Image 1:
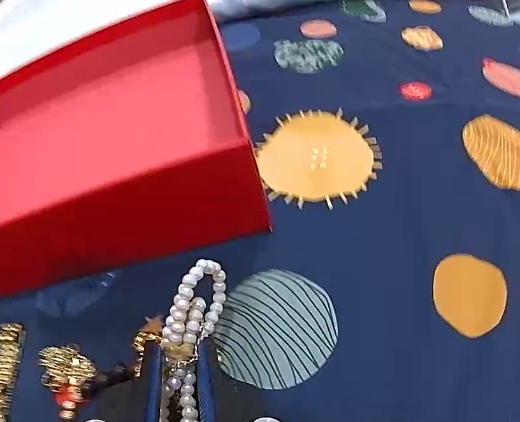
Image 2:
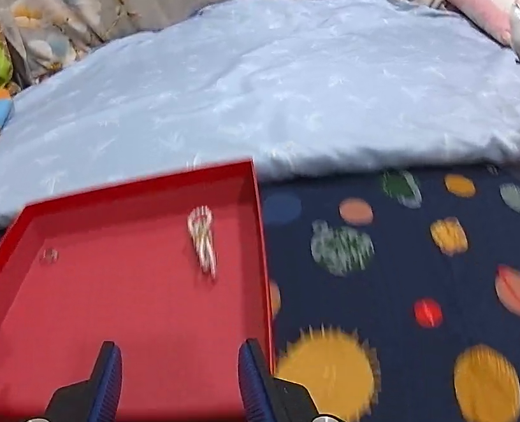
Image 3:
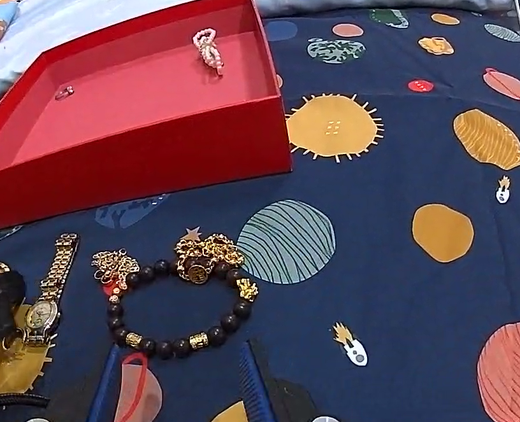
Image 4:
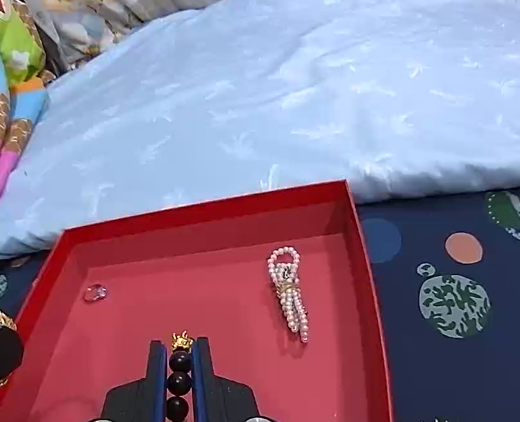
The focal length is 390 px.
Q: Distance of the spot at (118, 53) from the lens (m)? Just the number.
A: 0.84
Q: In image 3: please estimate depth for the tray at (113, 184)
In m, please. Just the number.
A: 0.22
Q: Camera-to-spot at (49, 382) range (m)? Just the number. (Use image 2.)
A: 0.24
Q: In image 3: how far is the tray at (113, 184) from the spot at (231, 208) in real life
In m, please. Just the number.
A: 0.07
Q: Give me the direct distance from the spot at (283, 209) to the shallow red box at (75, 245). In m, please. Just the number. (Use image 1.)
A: 0.10
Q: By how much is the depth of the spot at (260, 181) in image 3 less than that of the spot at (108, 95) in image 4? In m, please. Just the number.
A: 0.40
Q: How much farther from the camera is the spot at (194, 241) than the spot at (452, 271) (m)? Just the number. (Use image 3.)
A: 0.04
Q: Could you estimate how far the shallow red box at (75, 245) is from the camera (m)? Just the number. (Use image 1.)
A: 0.16
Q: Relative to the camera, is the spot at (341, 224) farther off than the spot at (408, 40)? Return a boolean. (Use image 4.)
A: False
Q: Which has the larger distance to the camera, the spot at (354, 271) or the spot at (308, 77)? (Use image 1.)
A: spot at (308, 77)
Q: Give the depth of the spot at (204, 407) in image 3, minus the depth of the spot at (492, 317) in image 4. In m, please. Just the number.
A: -0.08
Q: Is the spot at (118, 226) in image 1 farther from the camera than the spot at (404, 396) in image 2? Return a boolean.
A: False
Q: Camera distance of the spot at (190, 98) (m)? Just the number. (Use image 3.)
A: 0.31
